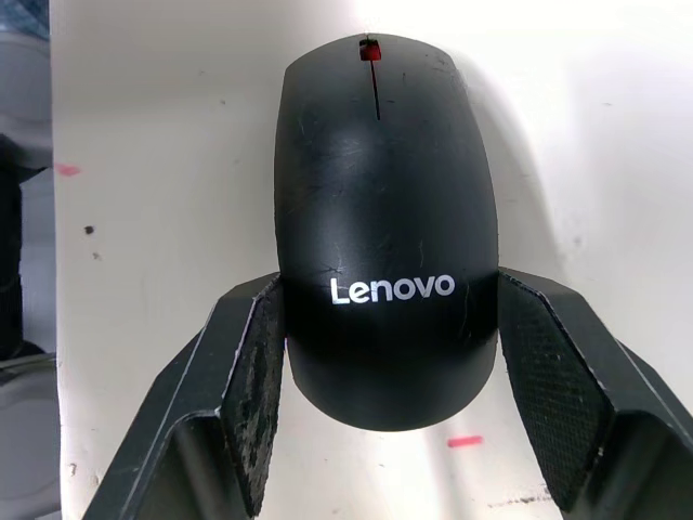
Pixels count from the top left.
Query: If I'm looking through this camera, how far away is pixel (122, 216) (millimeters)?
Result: About 151 millimeters.
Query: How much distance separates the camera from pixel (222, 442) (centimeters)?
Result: About 5.6 centimeters.
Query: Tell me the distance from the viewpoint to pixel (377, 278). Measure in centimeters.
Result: About 8.5 centimeters.
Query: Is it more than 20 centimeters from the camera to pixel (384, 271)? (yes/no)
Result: No.
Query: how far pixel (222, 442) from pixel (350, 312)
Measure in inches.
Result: About 1.4 inches.
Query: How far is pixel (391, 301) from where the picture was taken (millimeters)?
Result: About 84 millimeters.
